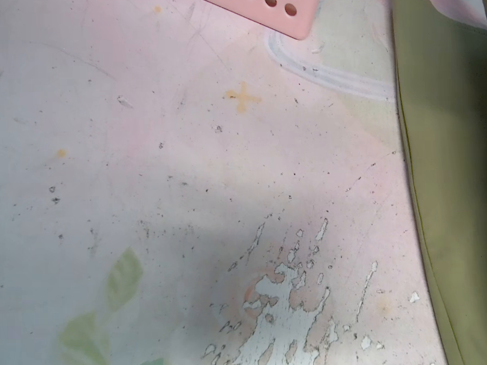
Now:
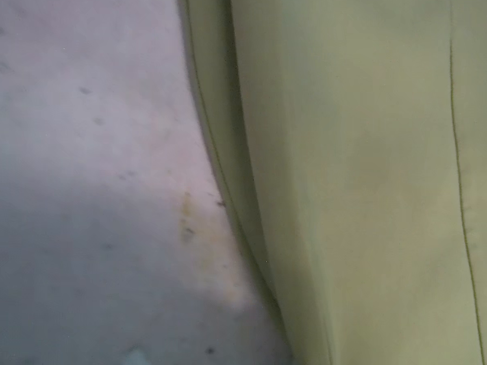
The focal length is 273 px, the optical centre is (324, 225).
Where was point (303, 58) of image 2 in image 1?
[457, 175]
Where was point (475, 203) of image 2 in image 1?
out of view
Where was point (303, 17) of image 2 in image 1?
[455, 158]
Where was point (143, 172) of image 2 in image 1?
[408, 228]
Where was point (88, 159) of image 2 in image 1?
[395, 225]
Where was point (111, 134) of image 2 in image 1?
[399, 216]
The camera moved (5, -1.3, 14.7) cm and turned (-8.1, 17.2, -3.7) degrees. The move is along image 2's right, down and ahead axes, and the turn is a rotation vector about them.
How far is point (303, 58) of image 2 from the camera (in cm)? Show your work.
Match in image 1: (457, 175)
Lens distortion: small, but non-square pixels can throw off triangulation
Estimated depth ~ 9.5 cm
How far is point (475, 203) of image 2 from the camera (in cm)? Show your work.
Match in image 1: out of view, so can't triangulate
Estimated depth ~ 14.6 cm
